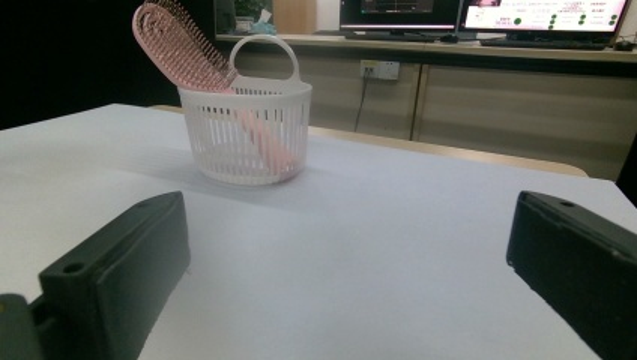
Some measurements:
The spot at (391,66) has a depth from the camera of 4.6 ft.
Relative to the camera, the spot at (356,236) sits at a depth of 0.9 ft.
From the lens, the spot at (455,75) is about 4.4 ft away.
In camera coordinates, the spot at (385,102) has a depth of 4.9 ft.
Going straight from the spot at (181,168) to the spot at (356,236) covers 0.7 ft.
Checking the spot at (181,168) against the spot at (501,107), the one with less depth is the spot at (181,168).
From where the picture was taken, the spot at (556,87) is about 4.1 ft away.
